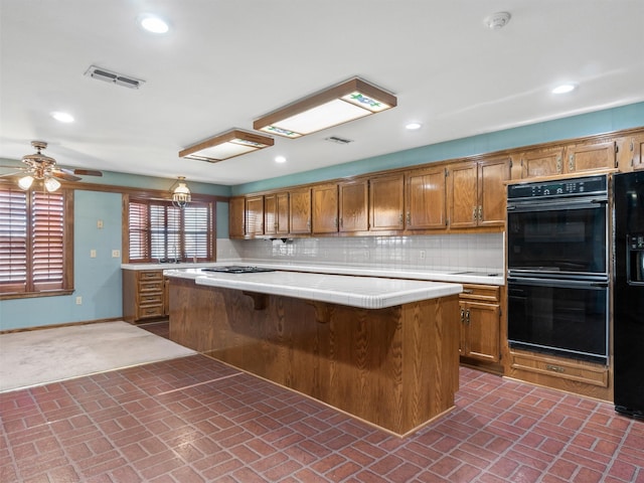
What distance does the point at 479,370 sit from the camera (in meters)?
3.86

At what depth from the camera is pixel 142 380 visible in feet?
11.6

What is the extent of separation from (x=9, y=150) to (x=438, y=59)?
17.2ft

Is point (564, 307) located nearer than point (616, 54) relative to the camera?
No

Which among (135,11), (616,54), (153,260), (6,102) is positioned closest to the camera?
(135,11)

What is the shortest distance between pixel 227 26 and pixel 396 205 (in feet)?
10.5

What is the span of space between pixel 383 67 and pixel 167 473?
2777 millimetres

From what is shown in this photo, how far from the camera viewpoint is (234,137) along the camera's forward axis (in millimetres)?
3912

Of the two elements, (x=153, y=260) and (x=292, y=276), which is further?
(x=153, y=260)

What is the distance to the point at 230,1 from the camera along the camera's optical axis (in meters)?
1.88

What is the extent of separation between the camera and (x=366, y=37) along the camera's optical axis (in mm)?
2217

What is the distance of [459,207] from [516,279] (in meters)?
1.07

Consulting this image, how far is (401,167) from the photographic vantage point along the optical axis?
4840 mm

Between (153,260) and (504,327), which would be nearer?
(504,327)

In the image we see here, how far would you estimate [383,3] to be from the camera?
190 cm

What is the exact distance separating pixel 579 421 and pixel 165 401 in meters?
3.08

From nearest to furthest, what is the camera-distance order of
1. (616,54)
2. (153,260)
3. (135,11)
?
(135,11)
(616,54)
(153,260)

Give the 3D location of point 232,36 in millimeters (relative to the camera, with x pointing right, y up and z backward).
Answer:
(-510, 1173, -2209)

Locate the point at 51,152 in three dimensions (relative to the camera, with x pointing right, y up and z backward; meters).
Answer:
(-3.50, 1.15, -4.99)

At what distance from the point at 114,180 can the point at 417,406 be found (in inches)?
229

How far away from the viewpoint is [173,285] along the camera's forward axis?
488 centimetres

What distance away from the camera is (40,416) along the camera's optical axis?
2801 millimetres

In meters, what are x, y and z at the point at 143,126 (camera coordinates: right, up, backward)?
(-1.79, 1.16, -3.88)
